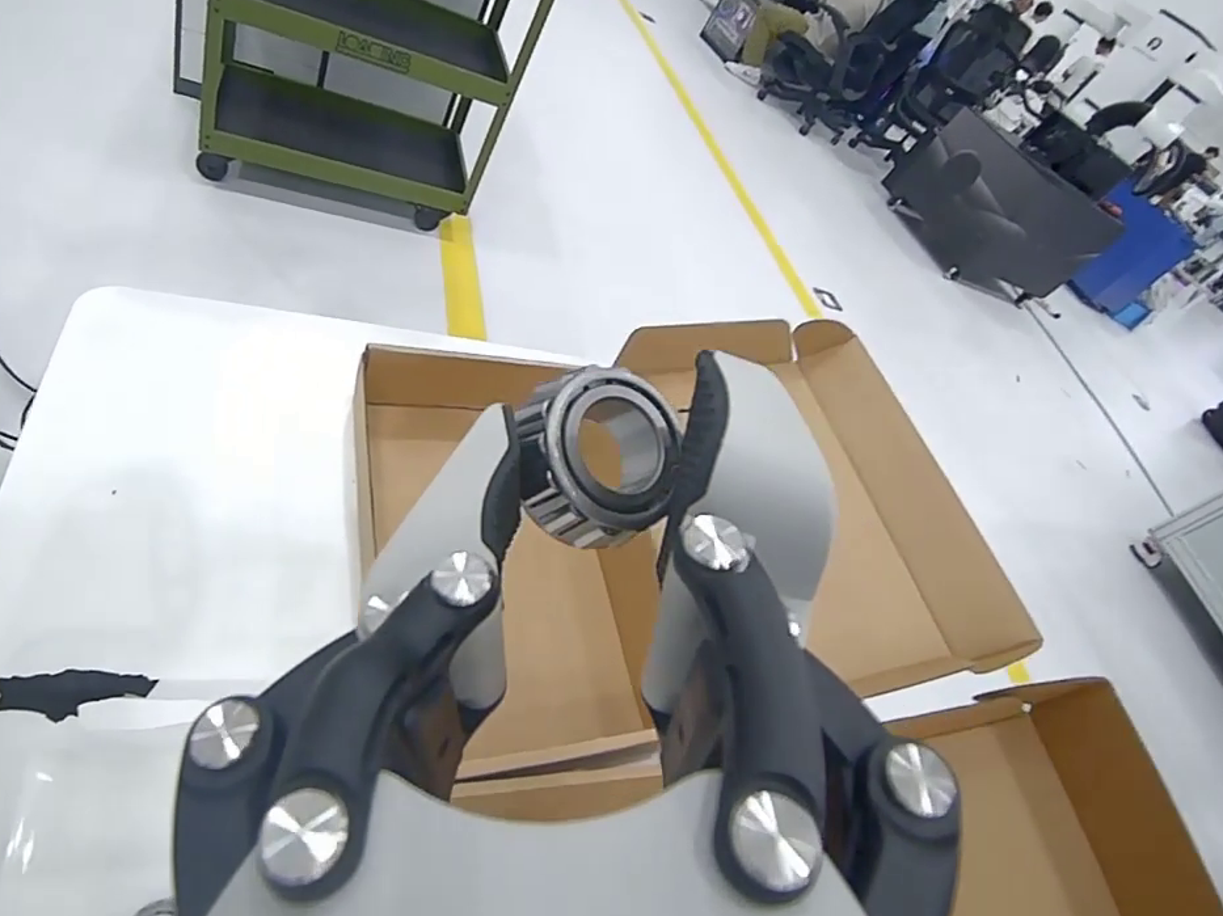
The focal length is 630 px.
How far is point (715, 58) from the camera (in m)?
3.464
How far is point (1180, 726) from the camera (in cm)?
165.7
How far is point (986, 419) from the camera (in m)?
2.281
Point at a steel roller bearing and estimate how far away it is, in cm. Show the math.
Position in the image: (585, 513)
Edges: (593, 367), (605, 545)
Size in the image = √((605 - 593)² + (545 - 367)²) = 178 px
Physical size ≈ 3.5 cm
Depth = focal length · physical size / size in the image = 630 · 3.5 / 178 = 12.4 cm
